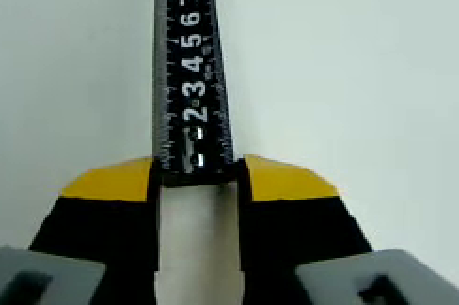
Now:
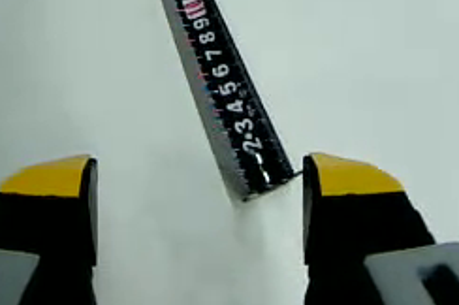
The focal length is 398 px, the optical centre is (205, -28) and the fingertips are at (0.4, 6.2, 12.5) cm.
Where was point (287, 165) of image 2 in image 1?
[229, 151]
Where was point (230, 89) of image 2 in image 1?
[193, 42]
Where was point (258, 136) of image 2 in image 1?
[207, 106]
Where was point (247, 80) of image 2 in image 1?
[215, 35]
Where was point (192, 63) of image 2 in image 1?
[165, 7]
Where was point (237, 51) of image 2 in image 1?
[218, 5]
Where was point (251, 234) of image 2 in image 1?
[179, 227]
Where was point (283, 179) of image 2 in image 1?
[218, 170]
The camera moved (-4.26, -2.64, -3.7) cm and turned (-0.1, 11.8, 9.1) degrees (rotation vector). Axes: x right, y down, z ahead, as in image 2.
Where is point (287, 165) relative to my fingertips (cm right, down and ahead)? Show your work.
In image 1: (229, 151)
Lens distortion: large, but it mostly cancels out here
Corrected for the turn = (229, 151) rotated by (0.1, -11.8, -9.1) degrees = (175, 151)
Shift in x = 175 - 287 = -112 px
Pixels from centre = 175 - 205 = -30 px
Depth = (focal length · move right - pixels from centre · move ahead) / shift = (398 · (-4.26) - (-30) · (-3.7)) / (-112) = (-1695.48 - 111) / (-112) = -1806.48 / (-112) = 16.1 cm
Right of the camera ≈ 3.7 cm
Down from the camera ≈ 8.6 cm
Offset = (right, down, depth) - fingertips = (3.7, 8.6, 16.1) - (0.4, 6.2, 12.5) = (3.3, 2.4, 3.6) cm
Between the fingers? no
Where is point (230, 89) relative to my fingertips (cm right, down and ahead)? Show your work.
In image 1: (193, 42)
Lens distortion: small
Corrected for the turn = (193, 42) rotated by (0.1, -11.8, -9.1) degrees = (121, 51)
Shift in x = 121 - 230 = -109 px
Pixels from centre = 121 - 205 = -84 px
Depth = (focal length · move right - pixels from centre · move ahead) / shift = (398 · (-4.26) - (-84) · (-3.7)) / (-109) = (-1695.48 - 310.8) / (-109) = -2006.28 / (-109) = 18.4 cm
Right of the camera ≈ 1.2 cm
Down from the camera ≈ 5.6 cm
Offset = (right, down, depth) - fingertips = (1.2, 5.6, 18.4) - (0.4, 6.2, 12.5) = (0.8, -0.6, 5.9) cm
Between the fingers? no
